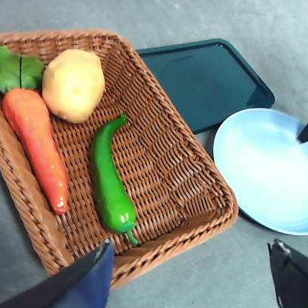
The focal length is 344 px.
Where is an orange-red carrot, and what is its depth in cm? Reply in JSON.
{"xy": [35, 145], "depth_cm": 32.6}
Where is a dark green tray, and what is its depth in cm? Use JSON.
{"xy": [203, 79], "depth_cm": 54.1}
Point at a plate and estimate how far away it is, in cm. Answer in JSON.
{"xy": [279, 175], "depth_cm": 49.1}
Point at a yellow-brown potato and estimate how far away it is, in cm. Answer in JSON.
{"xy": [74, 85], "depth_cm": 35.2}
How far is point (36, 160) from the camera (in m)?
0.32
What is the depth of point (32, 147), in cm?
32.5
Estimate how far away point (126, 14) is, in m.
0.56
